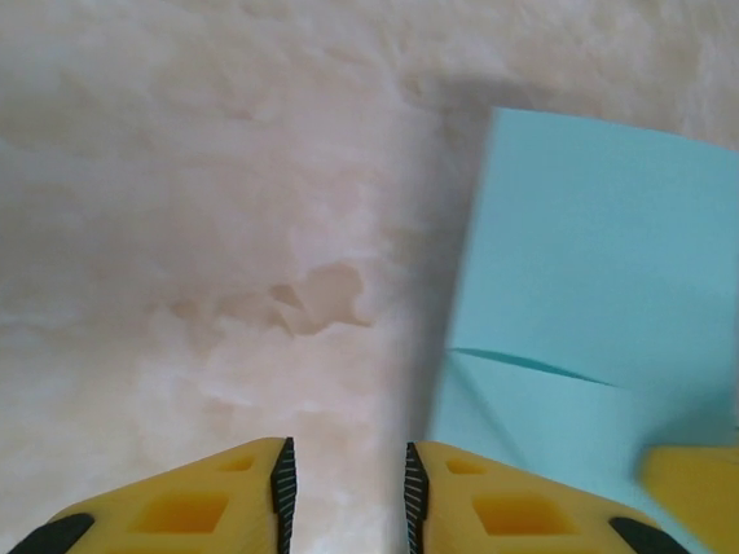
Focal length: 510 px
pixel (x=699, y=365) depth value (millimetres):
177
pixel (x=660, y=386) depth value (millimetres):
176
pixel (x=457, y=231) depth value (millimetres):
241
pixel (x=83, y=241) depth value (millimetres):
159
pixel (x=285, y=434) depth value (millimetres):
186
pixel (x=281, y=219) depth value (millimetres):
195
